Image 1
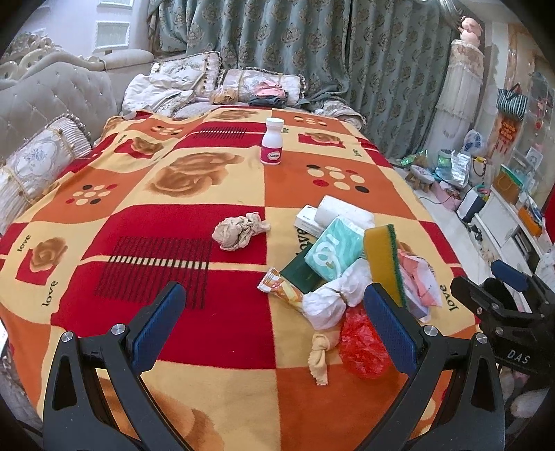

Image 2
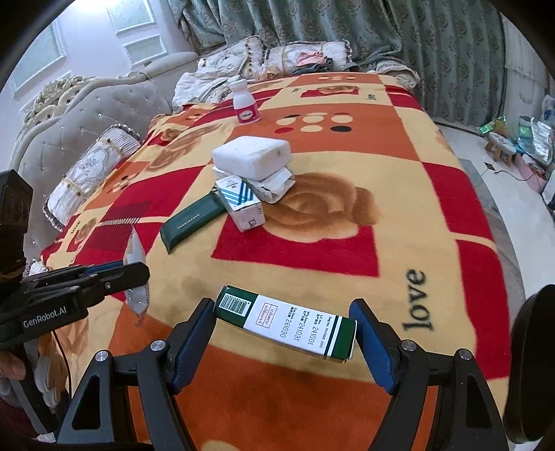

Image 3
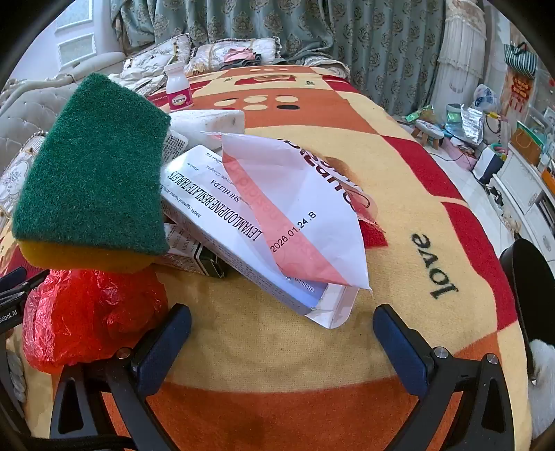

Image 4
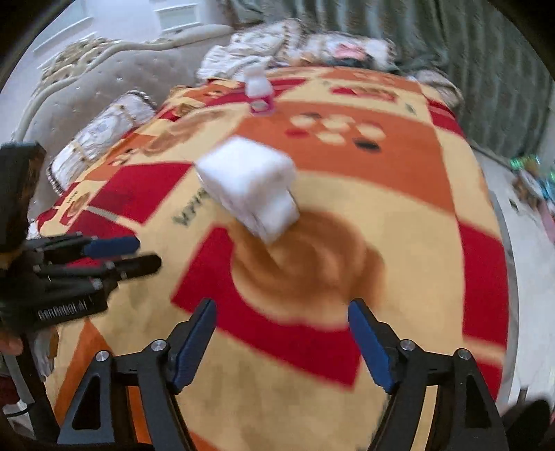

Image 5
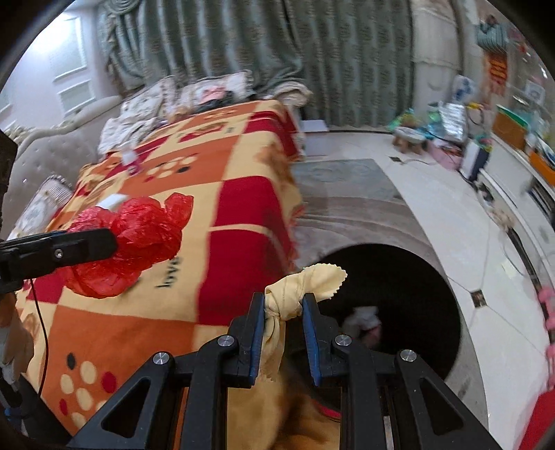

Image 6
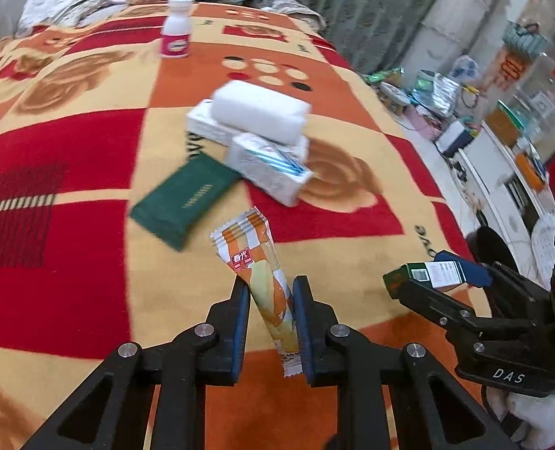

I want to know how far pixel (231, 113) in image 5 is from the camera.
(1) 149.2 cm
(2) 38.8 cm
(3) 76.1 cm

3

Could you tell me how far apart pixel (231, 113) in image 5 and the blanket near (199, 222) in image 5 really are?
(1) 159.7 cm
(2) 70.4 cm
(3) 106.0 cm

2

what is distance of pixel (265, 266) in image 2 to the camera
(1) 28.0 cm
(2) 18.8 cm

2

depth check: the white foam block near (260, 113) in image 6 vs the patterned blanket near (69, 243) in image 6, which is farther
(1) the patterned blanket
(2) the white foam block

2

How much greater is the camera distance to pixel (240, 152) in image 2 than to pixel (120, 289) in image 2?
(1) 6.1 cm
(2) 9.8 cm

2

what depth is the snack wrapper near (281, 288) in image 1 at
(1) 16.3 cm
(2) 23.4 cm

2

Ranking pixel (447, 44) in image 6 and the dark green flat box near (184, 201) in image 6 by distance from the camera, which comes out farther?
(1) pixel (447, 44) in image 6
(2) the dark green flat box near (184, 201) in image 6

1

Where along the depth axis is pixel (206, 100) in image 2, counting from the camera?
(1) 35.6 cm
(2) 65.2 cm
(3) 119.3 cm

3

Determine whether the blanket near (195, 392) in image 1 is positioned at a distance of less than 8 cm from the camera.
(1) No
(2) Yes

1

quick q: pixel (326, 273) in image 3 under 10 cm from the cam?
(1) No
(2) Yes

2

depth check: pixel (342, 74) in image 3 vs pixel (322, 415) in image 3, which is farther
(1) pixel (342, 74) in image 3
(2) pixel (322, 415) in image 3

1

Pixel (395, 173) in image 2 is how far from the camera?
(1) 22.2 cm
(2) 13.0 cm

1

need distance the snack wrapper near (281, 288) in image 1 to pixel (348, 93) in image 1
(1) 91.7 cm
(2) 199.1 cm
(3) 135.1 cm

2

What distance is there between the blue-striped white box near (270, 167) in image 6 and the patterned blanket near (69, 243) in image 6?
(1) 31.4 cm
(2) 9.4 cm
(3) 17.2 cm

3

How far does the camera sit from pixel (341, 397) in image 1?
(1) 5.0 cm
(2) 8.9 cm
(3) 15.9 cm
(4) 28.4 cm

3

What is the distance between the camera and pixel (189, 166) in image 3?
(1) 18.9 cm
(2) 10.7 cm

2

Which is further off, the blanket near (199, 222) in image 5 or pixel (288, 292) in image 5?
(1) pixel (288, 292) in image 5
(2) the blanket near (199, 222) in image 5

2

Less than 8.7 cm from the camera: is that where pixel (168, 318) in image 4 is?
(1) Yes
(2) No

2

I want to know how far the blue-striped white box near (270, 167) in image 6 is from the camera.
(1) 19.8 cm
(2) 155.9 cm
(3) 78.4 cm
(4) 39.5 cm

1

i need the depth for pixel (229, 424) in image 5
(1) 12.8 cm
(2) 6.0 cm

1

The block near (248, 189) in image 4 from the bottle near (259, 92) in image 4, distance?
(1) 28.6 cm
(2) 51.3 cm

1

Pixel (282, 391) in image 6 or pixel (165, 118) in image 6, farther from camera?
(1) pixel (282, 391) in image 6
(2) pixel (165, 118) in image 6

2

